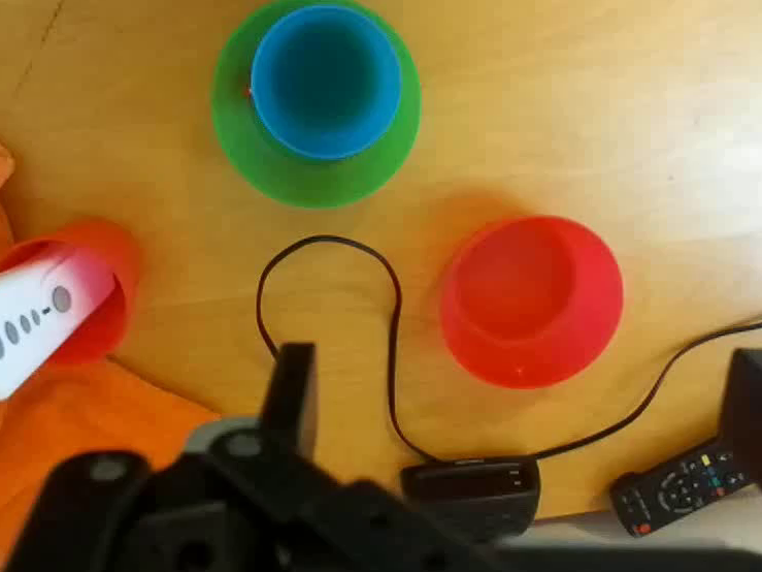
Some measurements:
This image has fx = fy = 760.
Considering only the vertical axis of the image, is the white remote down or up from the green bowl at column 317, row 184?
down
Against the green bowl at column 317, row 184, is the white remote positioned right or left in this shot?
left
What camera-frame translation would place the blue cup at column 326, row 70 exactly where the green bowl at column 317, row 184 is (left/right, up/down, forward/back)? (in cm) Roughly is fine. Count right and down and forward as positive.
-1, +5, +8
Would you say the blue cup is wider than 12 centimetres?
No.
